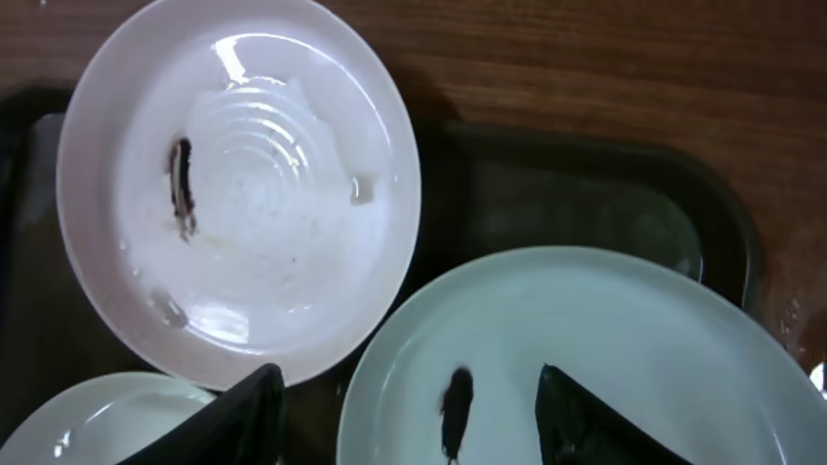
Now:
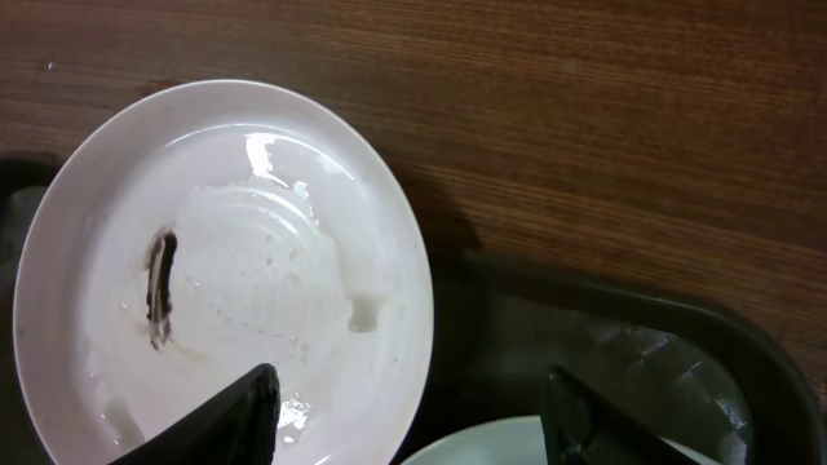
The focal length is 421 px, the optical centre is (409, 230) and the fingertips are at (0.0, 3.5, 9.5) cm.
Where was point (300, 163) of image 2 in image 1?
[292, 59]
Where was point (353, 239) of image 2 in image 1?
[347, 123]
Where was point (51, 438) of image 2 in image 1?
[112, 318]
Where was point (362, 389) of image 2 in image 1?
[365, 252]
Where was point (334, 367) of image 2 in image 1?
[340, 237]
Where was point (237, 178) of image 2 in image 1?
[236, 80]
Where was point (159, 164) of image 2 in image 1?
[165, 74]
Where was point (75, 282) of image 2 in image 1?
[107, 190]
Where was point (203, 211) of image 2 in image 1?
[209, 114]
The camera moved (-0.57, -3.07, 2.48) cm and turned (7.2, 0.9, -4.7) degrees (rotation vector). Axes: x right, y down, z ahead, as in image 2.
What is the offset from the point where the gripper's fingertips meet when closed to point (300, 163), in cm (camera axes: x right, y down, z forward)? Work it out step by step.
In image 1: (292, 59)
Lens distortion: small
Without the rotation = (292, 59) rotated by (-7.2, -0.9, 4.7) degrees = (302, 109)
Disparity in y = 109 - 163 = -54 px
Pixels from centre = 109 - 230 = -121 px
Depth = (focal length * move down - pixels from centre * move ahead) / disparity = (421 * (-3.07) - (-121) * 2.48) / (-54) = (-1292.47 - (-300.08)) / (-54) = -992.39 / (-54) = 18.4 cm
Right of the camera = (x - centre x) * depth / focal length = (300 - 409) * 18.4 / 421 = -4.8 cm
Down from the camera = (y - centre y) * depth / focal length = (163 - 230) * 18.4 / 421 = -2.9 cm
From the fingertips = (right, down, depth) - fingertips = (-4.8, -2.9, 18.4) - (0.0, 3.5, 9.5) = (-4.8, -6.4, 8.9) cm
Between the fingers? no
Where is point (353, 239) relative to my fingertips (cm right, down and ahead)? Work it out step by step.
In image 1: (347, 123)
Lens distortion: small
Without the rotation = (347, 123) rotated by (-7.2, -0.9, 4.7) degrees = (348, 173)
Disparity in y = 173 - 239 = -66 px
Pixels from centre = 173 - 230 = -57 px
Depth = (focal length * move down - pixels from centre * move ahead) / disparity = (421 * (-3.07) - (-57) * 2.48) / (-66) = (-1292.47 - (-141.36)) / (-66) = -1151.11 / (-66) = 17.4 cm
Right of the camera = (x - centre x) * depth / focal length = (353 - 409) * 17.4 / 421 = -2.3 cm
Down from the camera = (y - centre y) * depth / focal length = (239 - 230) * 17.4 / 421 = 0.4 cm
From the fingertips = (right, down, depth) - fingertips = (-2.3, 0.4, 17.4) - (0.0, 3.5, 9.5) = (-2.3, -3.1, 7.9) cm
Between the fingers? no
